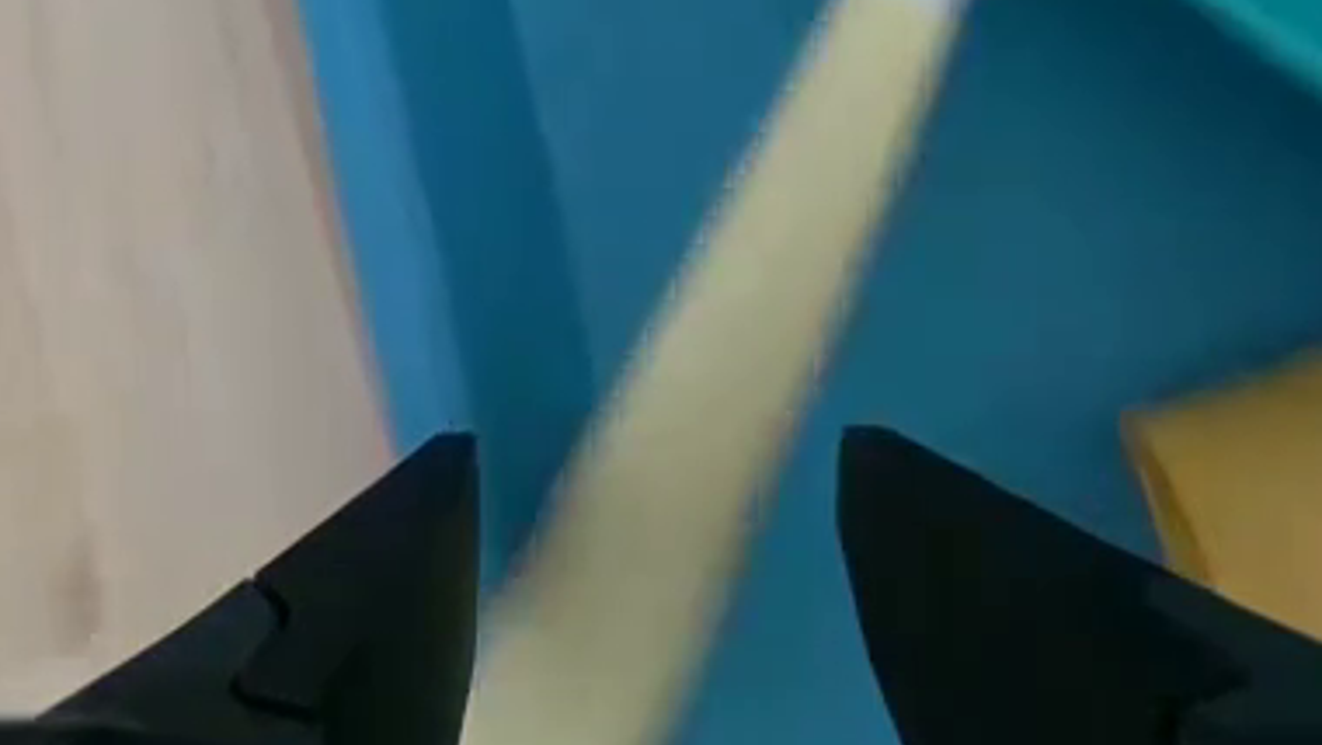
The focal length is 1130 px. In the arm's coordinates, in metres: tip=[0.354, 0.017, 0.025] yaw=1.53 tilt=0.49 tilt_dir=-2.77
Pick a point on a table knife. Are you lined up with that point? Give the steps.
Table knife: at (763, 294)
Going straight down, the gripper lands at: (648, 468)
Error right in the image ~ 0.011 m
Error up in the image ~ 0.016 m
Image right, in the arm's axes = (cos(yaw), sin(yaw)) = (cos(1.53), sin(1.53)) = (0.041, 0.999)
Image up, in the arm's axes = (-sin(yaw), cos(yaw)) = (-0.999, 0.041)
Move = error right * image right + error up * image up = 0.011 * (0.041, 0.999) + 0.016 * (-0.999, 0.041) = (-0.016, 0.012) m
New position = tip + move = (0.354, 0.017) + (-0.016, 0.012) = (0.338, 0.029) m
Distance to move = sqrt((-0.016)**2 + 0.012**2) = 0.02000 m
Lined up (within 0.02 m)? 0.02000 >= 0.02, so no
